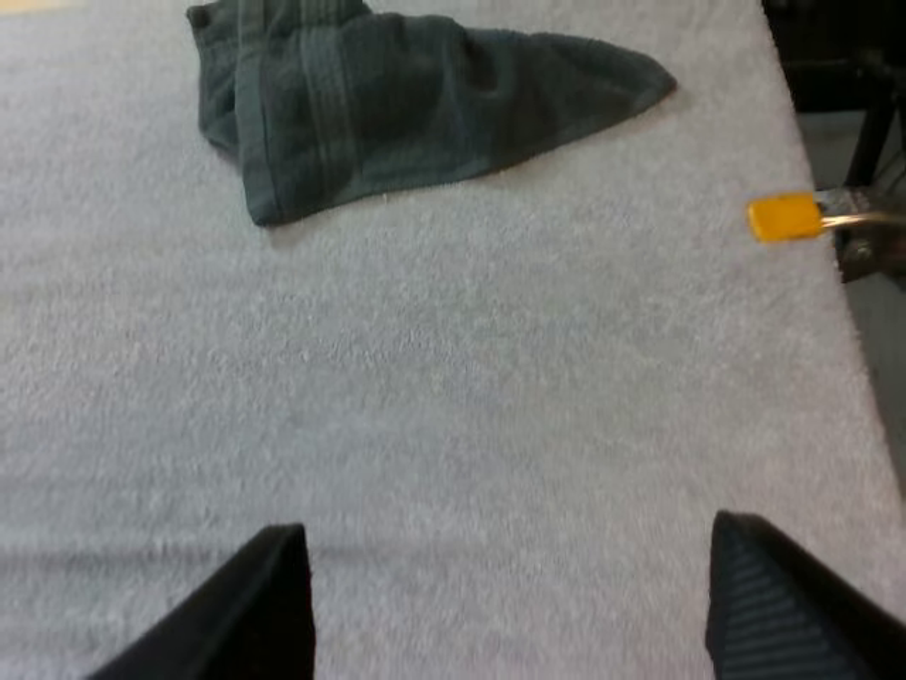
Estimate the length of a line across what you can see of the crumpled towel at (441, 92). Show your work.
Real span: about 29.3 cm
Edge pixels: (199, 118), (665, 69)
Apparent span = sqrt((665 - 199)^2 + (118 - 69)^2) = 469 px
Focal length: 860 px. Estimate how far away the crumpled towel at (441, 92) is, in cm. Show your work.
Distance = focal length * real span / apparent span = 860 * 29.3 / 469 = 53.7 cm
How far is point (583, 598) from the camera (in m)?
0.377
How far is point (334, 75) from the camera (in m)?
0.518
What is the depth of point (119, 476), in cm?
45.6
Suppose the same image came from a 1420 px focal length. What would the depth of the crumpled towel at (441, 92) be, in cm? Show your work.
Distance = focal length * real span / apparent span = 1420 * 29.3 / 469 = 88.7 cm
